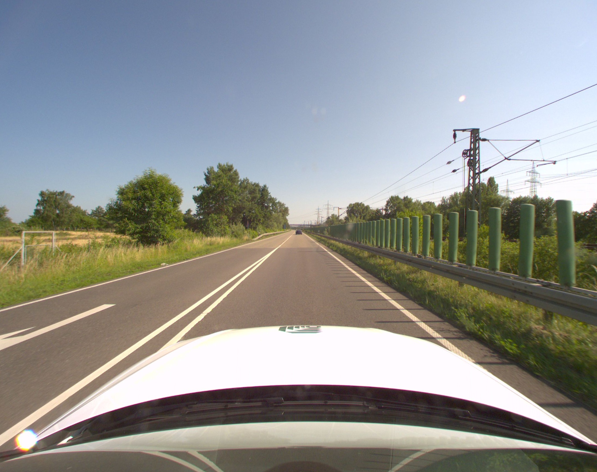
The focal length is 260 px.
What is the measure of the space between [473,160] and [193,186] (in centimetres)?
2815

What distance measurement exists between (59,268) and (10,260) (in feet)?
5.50

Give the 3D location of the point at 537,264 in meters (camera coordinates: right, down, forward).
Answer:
(5.94, 0.69, 6.49)

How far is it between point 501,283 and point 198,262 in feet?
37.8

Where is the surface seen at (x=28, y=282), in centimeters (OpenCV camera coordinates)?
(-805, 136, 769)

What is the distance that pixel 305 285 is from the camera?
709 cm

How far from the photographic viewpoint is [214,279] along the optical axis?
26.4ft

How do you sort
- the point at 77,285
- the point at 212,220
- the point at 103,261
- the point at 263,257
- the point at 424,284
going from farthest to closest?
the point at 212,220, the point at 263,257, the point at 103,261, the point at 77,285, the point at 424,284

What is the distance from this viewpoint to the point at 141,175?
17.1m

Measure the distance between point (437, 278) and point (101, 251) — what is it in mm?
14721

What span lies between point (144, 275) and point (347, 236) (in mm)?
14024

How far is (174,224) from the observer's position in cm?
1937

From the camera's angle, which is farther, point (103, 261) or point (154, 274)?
point (103, 261)

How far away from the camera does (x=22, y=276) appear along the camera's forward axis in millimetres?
7785

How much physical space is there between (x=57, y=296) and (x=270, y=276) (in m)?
5.37

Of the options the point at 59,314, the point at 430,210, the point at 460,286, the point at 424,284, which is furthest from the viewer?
the point at 430,210

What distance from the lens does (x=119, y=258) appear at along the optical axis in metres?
11.8

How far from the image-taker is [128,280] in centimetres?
818

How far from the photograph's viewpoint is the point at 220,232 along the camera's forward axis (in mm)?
30957

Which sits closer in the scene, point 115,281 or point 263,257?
point 115,281

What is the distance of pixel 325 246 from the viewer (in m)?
22.3

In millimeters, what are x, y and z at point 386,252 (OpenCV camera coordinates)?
(3354, 595, 9969)
